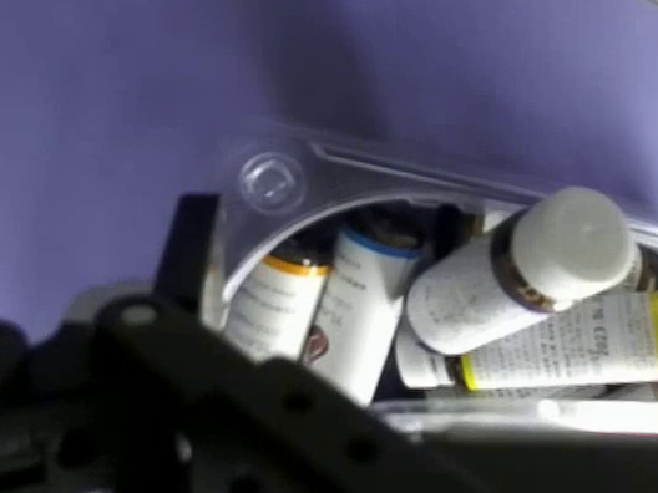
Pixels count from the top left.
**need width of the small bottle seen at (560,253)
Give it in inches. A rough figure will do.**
1

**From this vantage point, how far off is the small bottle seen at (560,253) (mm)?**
206

